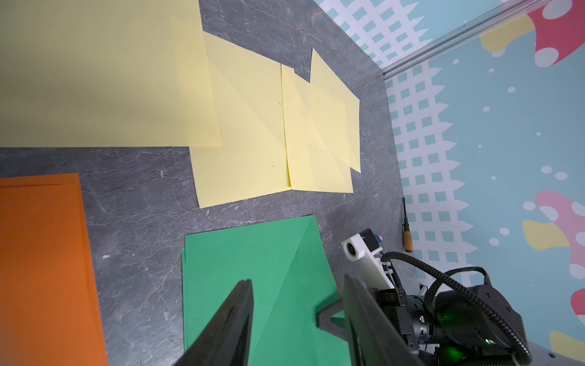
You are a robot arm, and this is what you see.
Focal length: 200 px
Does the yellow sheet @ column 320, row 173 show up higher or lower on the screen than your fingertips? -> higher
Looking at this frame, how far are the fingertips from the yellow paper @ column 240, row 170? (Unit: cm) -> 17.2 centimetres
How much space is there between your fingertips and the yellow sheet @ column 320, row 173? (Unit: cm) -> 27.2 centimetres
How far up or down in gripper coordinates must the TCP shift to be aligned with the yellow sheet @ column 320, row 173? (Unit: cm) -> 6.7 centimetres down
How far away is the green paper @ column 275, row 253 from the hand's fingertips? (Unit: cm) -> 17.2 centimetres
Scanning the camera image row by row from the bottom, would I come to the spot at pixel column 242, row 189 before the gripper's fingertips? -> no
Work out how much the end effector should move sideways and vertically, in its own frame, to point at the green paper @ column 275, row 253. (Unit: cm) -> 2.6 centimetres left, 11.0 centimetres down
